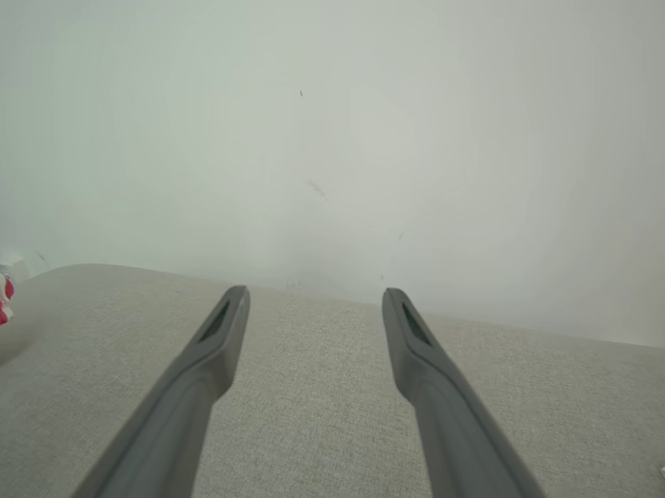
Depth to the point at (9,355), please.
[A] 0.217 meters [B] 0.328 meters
[B]
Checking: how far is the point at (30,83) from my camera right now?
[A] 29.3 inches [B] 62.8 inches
[A]
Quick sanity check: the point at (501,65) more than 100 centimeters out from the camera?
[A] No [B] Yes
[A]
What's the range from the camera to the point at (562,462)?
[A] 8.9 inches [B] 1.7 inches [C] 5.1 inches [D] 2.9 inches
[A]
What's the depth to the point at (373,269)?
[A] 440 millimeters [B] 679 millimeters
[B]
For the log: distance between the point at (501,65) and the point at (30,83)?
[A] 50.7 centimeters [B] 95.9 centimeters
[B]
